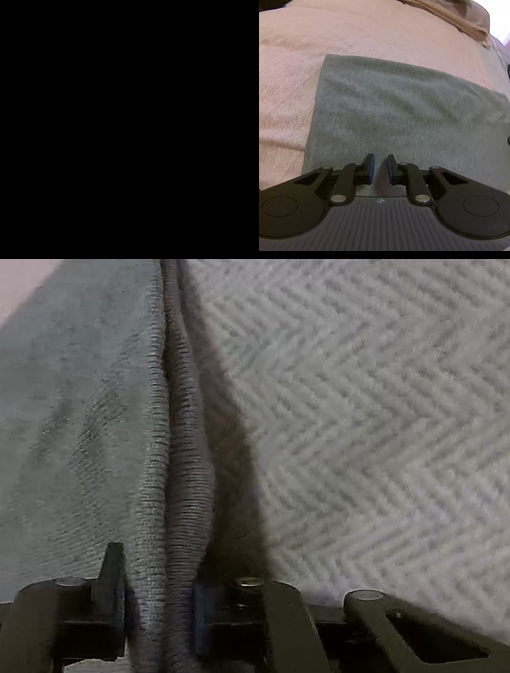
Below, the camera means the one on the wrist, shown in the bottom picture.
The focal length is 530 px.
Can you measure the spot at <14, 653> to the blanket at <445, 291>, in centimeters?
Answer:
Estimated: 13.2 cm.
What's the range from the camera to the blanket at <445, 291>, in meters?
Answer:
Roughly 0.134 m.
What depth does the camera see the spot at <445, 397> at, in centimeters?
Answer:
Close to 13.1 cm.
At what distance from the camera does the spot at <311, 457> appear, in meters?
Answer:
Roughly 0.151 m from the viewpoint.
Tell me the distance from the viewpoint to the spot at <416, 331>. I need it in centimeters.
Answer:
About 13.8 cm.
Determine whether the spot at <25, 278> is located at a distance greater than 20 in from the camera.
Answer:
No
